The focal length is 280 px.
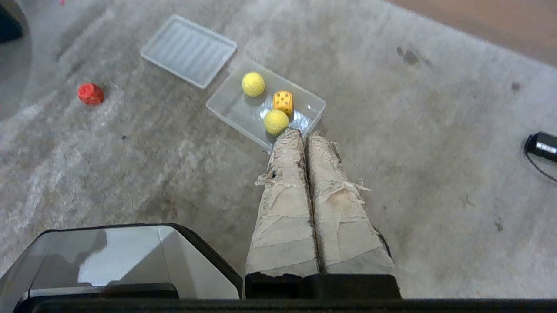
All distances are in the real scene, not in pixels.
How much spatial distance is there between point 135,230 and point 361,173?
1.701ft

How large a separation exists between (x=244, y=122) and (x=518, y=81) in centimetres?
76.2

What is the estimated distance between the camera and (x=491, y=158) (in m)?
0.696

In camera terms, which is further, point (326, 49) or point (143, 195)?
point (326, 49)

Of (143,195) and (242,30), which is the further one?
(242,30)

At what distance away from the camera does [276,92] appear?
0.746 m

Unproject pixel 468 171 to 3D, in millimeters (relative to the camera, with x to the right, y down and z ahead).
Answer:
(475, 30, 690)

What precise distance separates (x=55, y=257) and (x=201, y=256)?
0.251 m

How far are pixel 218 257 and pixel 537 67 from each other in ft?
3.168

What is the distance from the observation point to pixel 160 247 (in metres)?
0.452

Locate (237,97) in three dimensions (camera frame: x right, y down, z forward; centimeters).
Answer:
(-11.9, -17.9, 81.1)

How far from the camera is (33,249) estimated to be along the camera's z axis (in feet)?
1.546

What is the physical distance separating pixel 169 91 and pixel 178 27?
0.796 ft

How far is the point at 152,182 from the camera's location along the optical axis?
75.5 cm

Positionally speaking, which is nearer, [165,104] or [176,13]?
[165,104]

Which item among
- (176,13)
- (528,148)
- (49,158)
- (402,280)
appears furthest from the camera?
(176,13)

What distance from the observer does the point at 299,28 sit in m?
0.868

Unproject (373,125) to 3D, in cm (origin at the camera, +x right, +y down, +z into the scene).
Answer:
(25.3, -8.9, 74.5)

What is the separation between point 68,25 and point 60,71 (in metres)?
0.194

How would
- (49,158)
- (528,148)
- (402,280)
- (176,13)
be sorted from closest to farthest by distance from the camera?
1. (402,280)
2. (528,148)
3. (49,158)
4. (176,13)

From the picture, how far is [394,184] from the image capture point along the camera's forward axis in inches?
27.28

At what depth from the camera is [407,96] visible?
2.503 feet

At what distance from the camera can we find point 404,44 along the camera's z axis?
2.674 feet
